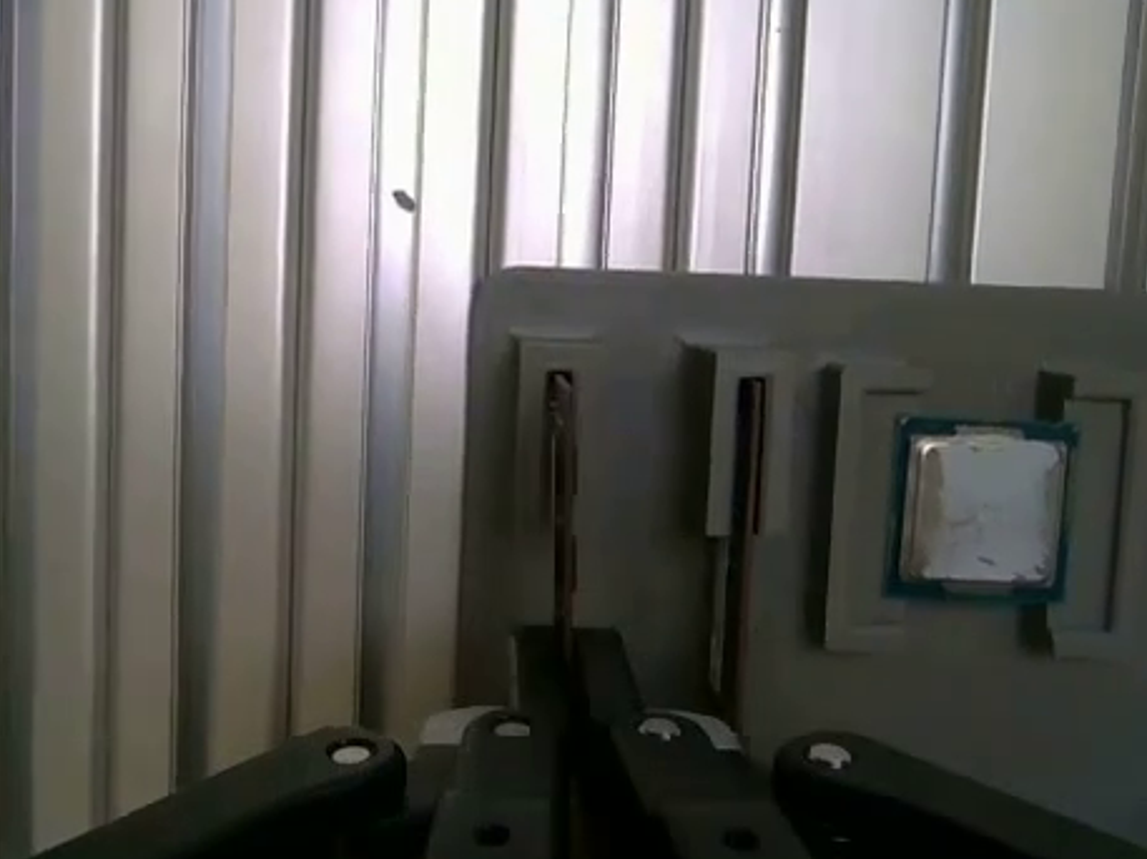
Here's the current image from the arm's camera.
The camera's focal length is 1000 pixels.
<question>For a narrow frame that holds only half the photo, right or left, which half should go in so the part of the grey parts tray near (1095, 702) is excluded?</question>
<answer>left</answer>
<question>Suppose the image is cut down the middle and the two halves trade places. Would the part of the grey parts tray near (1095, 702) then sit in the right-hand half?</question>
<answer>no</answer>
